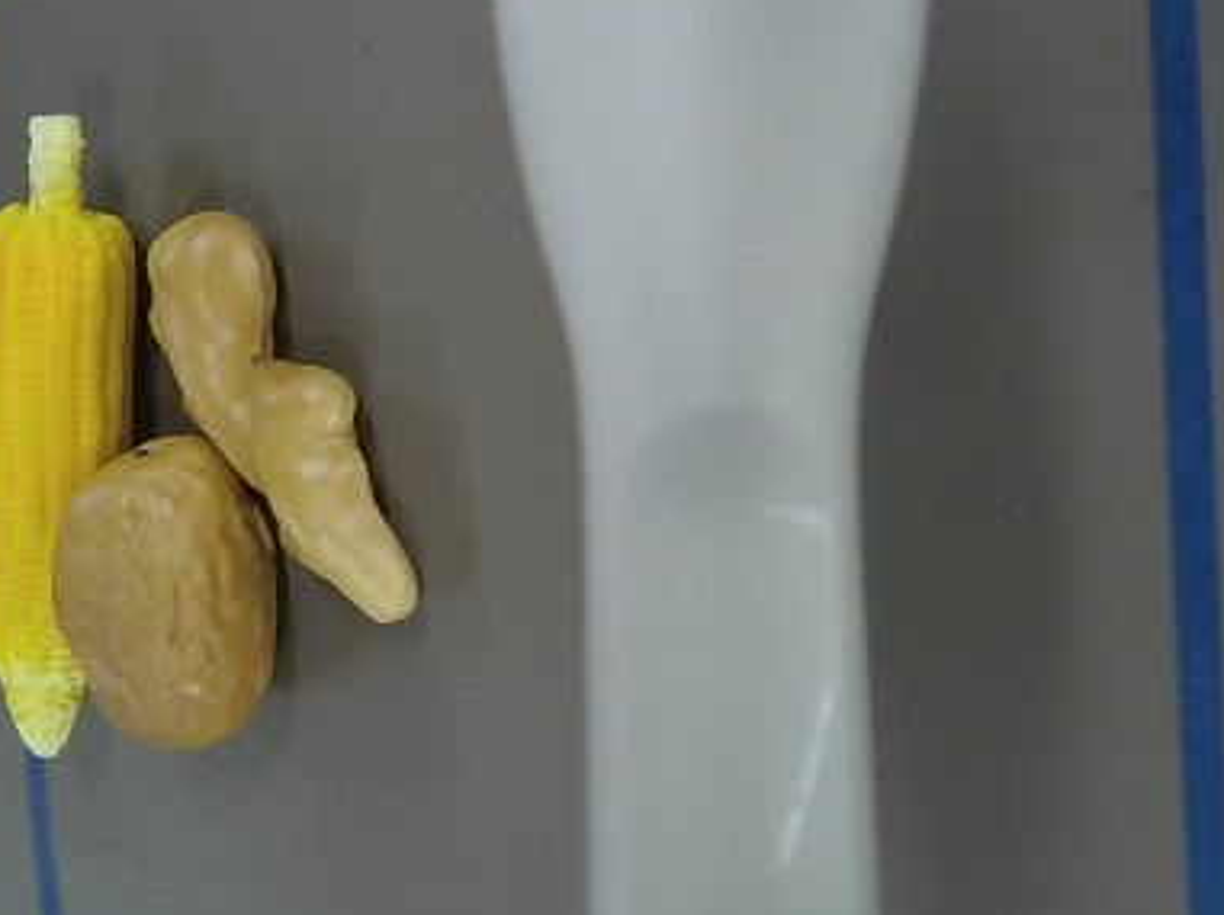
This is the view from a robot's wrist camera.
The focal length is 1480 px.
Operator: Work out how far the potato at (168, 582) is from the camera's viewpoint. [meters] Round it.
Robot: Roughly 0.43 meters from the viewpoint.
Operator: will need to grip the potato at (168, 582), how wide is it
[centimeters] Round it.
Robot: Approximately 6 centimeters.
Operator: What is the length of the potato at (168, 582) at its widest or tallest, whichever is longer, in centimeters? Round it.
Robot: It's 9 centimeters long.
